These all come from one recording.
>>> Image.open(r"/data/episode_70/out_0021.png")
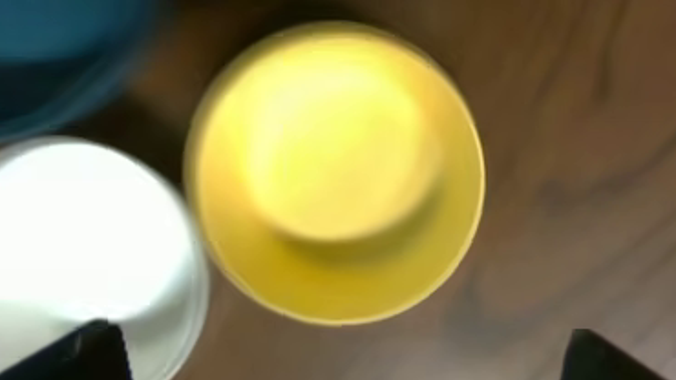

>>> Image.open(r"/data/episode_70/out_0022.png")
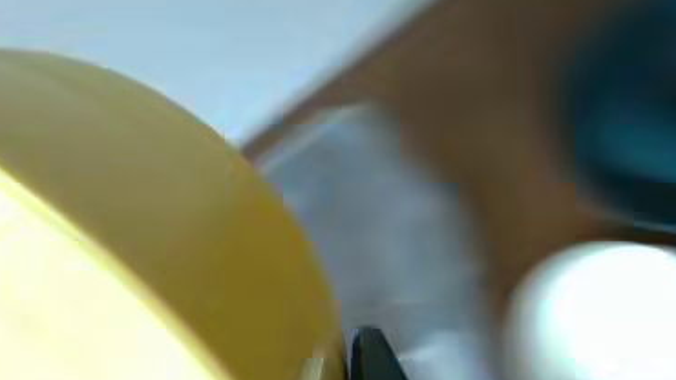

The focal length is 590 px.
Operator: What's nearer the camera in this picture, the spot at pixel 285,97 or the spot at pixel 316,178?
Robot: That's the spot at pixel 316,178.
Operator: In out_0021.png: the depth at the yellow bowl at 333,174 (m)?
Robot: Roughly 0.287 m from the viewpoint.
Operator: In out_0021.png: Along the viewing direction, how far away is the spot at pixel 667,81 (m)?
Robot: 0.268 m.
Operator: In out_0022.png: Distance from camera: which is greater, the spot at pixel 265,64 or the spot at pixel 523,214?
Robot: I think the spot at pixel 265,64.
